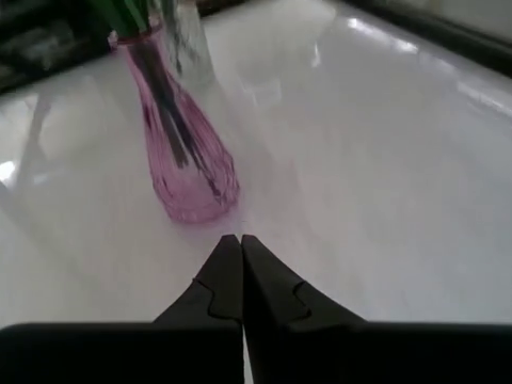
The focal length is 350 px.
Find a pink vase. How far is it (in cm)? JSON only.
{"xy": [189, 158], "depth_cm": 24.9}
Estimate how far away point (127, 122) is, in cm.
42.1
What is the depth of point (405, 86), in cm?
32.6
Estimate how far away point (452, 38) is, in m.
0.350
